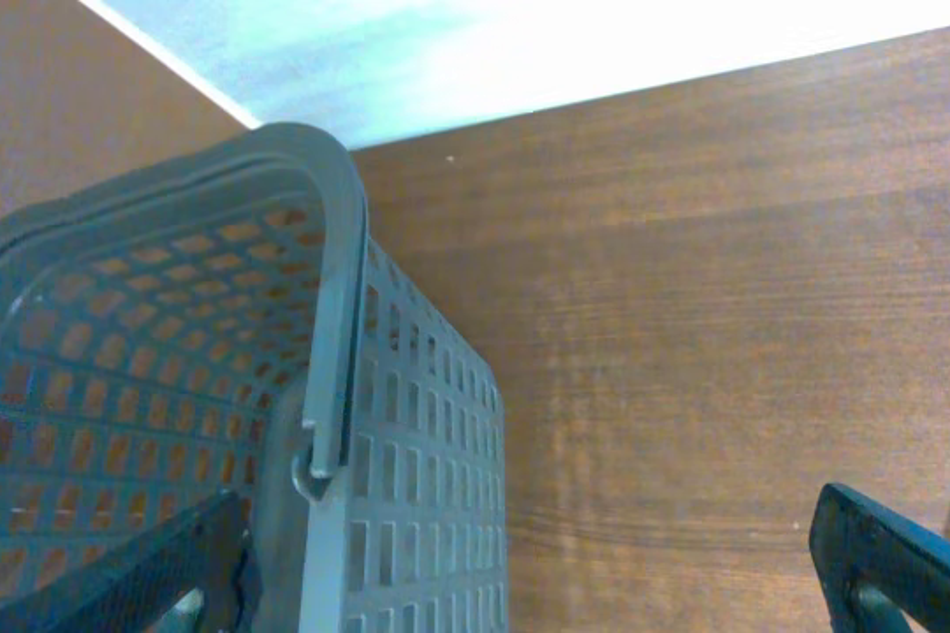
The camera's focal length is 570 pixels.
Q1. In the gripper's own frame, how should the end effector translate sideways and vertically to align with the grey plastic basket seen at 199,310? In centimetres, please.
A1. To center the grey plastic basket seen at 199,310 on the tool axis, the gripper moves 24.5 centimeters left and 10.6 centimeters down.

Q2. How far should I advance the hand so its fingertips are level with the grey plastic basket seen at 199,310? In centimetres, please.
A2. The along-axis distance from the fingertips to the grey plastic basket seen at 199,310 works out to 30.2 centimeters.

